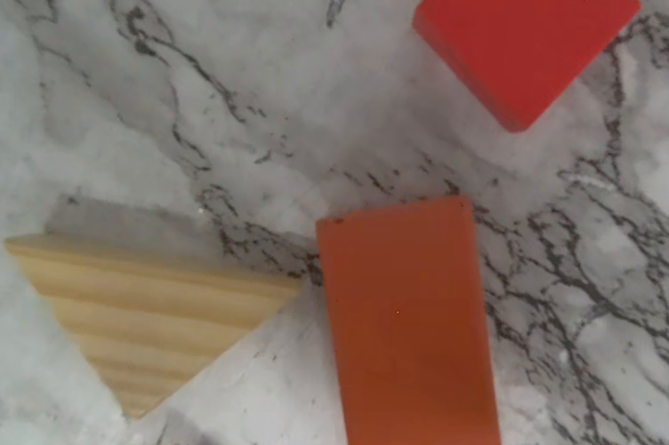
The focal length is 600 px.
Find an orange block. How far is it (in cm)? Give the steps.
Position in the image: (401, 263)
Edges: (338, 380), (489, 359)
Size in pixels = sqrt((489 - 338)**2 + (380 - 359)**2) = 152 px
True size ~ 2.9 cm
Depth = focal length * true size / size in pixels = 600 * 2.9 / 152 = 11.4 cm
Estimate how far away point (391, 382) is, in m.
0.114
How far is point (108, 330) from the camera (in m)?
0.113
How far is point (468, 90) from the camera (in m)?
0.125
